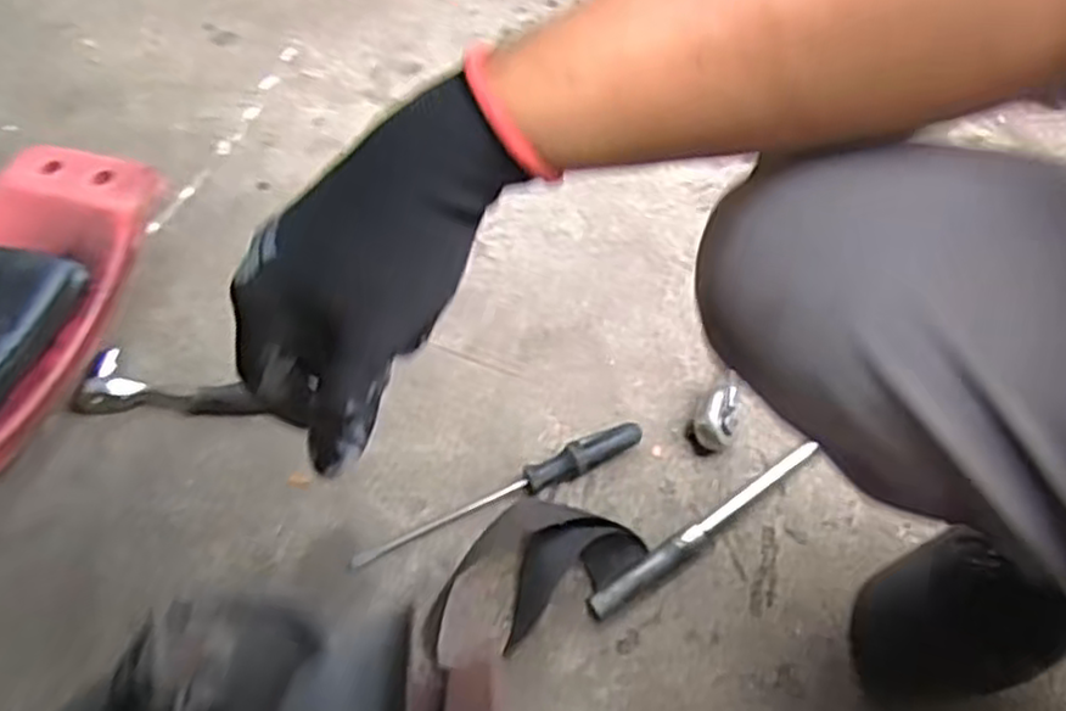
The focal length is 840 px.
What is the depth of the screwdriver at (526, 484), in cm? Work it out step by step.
Edge pixels: (354, 569), (639, 427)
True size across the line of sight ≈ 25.5 cm
Size in pixels = √((639 - 354)² + (569 - 427)²) = 318 px
Depth = focal length · true size / size in pixels = 840 · 25.5 / 318 = 67.4 cm
